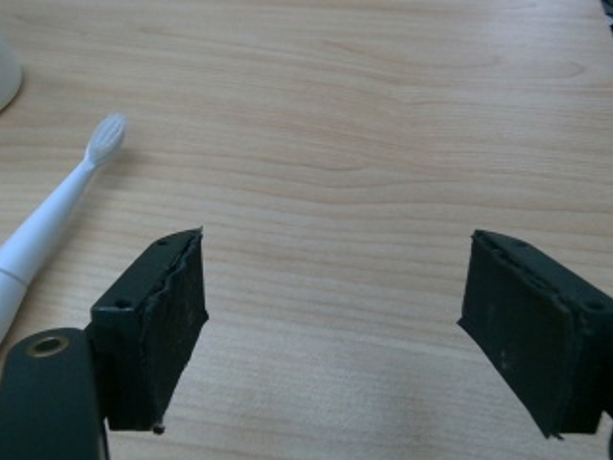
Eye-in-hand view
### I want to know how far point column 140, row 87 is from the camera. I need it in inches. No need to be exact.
The depth is 9 in.

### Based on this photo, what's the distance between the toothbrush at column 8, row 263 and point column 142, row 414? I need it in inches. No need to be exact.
That's roughly 4 in.

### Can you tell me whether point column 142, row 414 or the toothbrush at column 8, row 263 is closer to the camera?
Point column 142, row 414 sits closer.

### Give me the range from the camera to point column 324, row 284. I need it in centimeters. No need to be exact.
Approximately 16 cm.

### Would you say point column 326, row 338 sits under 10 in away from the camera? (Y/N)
Y

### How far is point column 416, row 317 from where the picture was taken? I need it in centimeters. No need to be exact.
Estimated at 15 cm.

